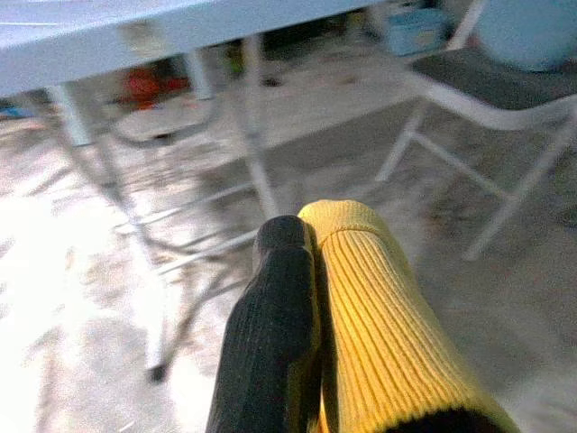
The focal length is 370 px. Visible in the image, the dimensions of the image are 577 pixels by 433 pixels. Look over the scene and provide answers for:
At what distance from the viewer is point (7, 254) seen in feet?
4.056

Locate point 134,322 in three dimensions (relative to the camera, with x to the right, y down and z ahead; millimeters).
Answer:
(-421, 280, 973)

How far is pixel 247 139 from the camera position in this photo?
86.0 centimetres

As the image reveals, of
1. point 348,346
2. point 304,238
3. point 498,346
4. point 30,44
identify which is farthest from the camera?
point 498,346

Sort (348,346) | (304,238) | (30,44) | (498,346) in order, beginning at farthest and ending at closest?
1. (498,346)
2. (30,44)
3. (304,238)
4. (348,346)

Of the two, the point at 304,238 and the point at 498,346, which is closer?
the point at 304,238

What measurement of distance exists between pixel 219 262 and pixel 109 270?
351mm

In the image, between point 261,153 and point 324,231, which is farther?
point 261,153

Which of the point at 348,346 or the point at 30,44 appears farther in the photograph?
the point at 30,44

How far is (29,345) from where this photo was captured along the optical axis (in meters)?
0.967

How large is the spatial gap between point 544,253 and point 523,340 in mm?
269

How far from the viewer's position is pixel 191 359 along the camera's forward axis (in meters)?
0.874

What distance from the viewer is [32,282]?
112.8 cm

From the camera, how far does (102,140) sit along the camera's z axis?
2.570 feet

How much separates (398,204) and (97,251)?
3.222 ft

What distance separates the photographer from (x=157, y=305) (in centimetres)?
88.3

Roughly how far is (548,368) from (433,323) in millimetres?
944

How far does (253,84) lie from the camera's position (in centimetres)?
73.9

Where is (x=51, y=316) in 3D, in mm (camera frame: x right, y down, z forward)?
(-679, 278, 1026)

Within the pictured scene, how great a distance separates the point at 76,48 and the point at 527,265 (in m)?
1.040

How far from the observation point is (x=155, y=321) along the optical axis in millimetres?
870

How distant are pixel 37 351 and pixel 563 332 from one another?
1282 millimetres

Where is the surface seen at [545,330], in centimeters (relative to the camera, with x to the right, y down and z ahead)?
(57.1, 25.6, 83.0)
